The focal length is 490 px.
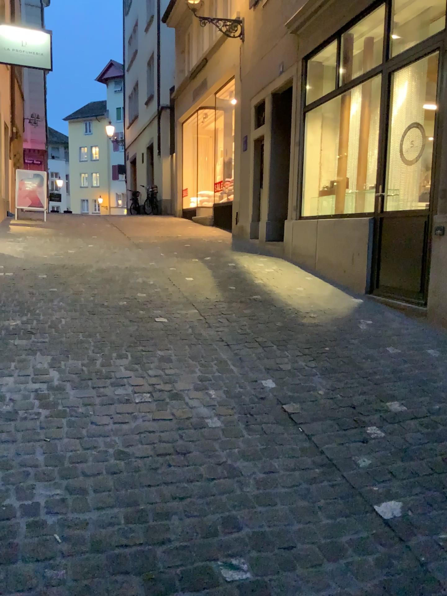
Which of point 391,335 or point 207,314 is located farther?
point 207,314

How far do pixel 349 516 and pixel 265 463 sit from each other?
0.45 m

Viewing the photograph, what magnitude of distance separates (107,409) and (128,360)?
26.9 inches

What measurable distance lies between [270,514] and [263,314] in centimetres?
274

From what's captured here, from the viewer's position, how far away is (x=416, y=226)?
457cm

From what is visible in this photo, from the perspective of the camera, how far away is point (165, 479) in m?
2.06

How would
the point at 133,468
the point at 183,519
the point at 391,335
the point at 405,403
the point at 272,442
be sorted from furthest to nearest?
the point at 391,335 > the point at 405,403 > the point at 272,442 > the point at 133,468 > the point at 183,519

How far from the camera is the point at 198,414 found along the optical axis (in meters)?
2.66

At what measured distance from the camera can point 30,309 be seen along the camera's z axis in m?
4.28

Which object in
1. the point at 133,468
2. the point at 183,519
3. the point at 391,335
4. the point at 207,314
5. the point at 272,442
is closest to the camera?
the point at 183,519

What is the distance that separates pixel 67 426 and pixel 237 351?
4.93ft

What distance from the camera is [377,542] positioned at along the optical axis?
5.97 feet

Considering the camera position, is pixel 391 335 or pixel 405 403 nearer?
pixel 405 403

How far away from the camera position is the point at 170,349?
3.56 m

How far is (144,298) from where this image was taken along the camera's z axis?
493 centimetres

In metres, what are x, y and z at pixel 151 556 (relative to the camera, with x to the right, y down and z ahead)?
(-0.24, 0.88, 1.64)

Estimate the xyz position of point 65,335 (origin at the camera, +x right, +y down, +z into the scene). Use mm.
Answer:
(-1173, 327, 3670)

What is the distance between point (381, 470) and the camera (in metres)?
2.27

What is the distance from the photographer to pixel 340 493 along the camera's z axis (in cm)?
209

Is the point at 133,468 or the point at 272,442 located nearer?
the point at 133,468

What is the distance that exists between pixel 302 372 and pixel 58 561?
6.74ft

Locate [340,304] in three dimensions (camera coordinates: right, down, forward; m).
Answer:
(1.18, 0.14, 4.93)

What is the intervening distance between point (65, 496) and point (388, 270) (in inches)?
152
